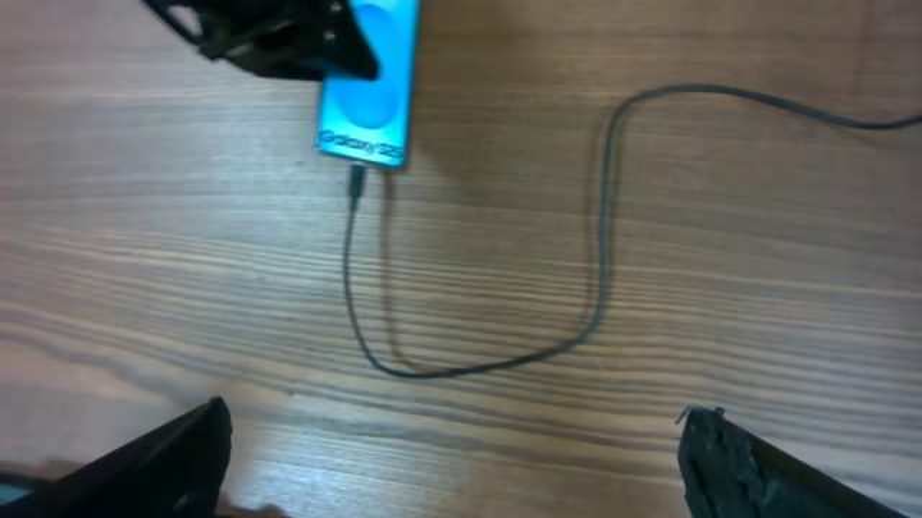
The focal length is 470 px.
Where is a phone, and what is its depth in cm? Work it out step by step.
Pixel: (363, 121)
Edge pixels: (327, 77), (412, 84)
Size in the image = sqrt((412 - 327)^2 + (84 - 77)^2) = 85 px
Physical size: about 6.3 cm
Depth = focal length * physical size / size in the image = 470 * 6.3 / 85 = 34.8 cm
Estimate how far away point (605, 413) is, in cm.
33.2
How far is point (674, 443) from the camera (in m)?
0.32
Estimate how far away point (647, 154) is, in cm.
33.7
